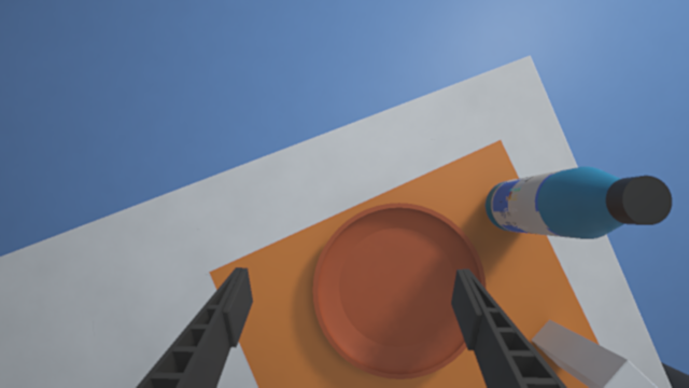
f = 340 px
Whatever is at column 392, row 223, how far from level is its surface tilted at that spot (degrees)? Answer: 16°.
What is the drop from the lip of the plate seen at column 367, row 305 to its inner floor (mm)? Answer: 13 mm.
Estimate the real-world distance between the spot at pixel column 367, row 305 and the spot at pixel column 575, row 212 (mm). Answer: 209 mm.
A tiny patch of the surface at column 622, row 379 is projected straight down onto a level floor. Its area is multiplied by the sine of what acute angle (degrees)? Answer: 90°.
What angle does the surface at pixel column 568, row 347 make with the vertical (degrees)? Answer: 0°.
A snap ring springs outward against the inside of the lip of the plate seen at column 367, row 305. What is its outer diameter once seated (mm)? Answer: 167 mm.
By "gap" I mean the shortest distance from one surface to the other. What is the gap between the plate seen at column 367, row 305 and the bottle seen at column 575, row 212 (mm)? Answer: 35 mm.
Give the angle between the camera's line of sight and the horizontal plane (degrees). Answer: 87°.
